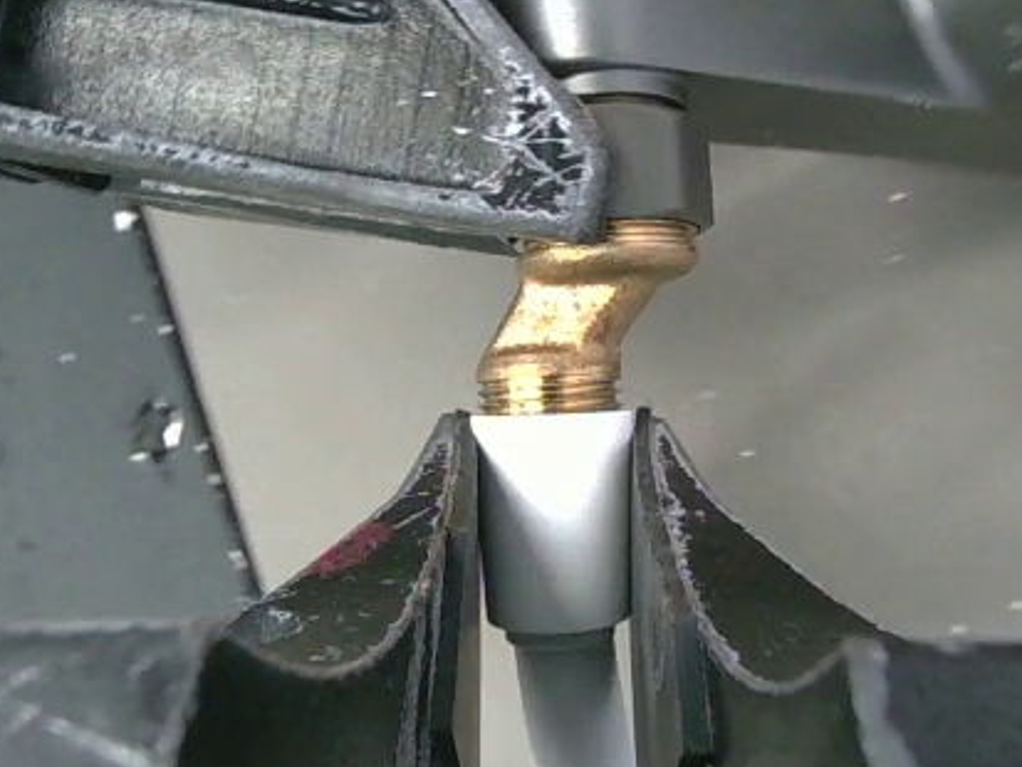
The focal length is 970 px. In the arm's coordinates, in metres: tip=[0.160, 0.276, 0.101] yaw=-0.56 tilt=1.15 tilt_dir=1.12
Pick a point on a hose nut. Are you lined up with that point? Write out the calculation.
Hose nut: at (553, 555)
Where the gripper would land if lowered straight down: (571, 444)
Gap right in the image ≈ 0.003 m
Gap up in the image ≈ -0.017 m
Image right, in the arm's axes = (cos(yaw), sin(yaw)) = (cos(-0.56), sin(-0.56)) = (0.847, -0.531)
Image up, in the arm's axes = (-sin(yaw), cos(yaw)) = (0.531, 0.847)
Move = gap right × image right + gap up × image up = 0.003 × (0.847, -0.531) + (-0.017) × (0.531, 0.847) = (-0.006, -0.016) m
Goal = tip + move = (0.160, 0.276) + (-0.006, -0.016) = (0.154, 0.260) m
Length of the move = √((-0.006)² + (-0.016)²) = 0.017 m
Lined up (within 0.02 m)? 0.017 < 0.02, so yes
